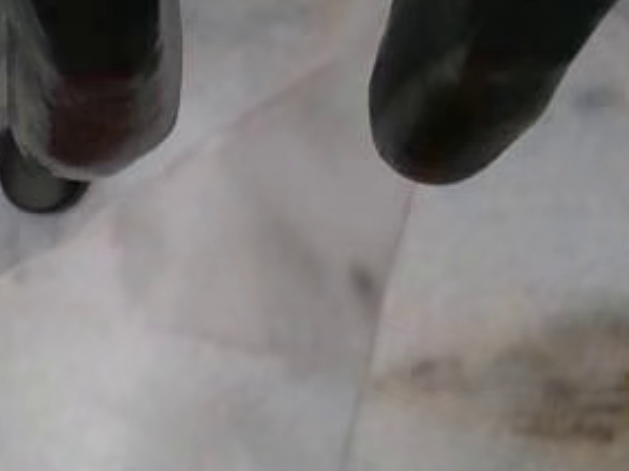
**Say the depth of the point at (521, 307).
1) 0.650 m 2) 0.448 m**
1

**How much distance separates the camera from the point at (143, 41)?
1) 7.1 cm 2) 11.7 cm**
1

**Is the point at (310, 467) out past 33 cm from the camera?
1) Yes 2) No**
1

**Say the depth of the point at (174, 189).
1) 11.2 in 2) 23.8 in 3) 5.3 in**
2

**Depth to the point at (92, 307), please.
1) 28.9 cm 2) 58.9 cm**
2

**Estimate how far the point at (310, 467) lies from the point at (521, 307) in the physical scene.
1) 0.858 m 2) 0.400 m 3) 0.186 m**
3

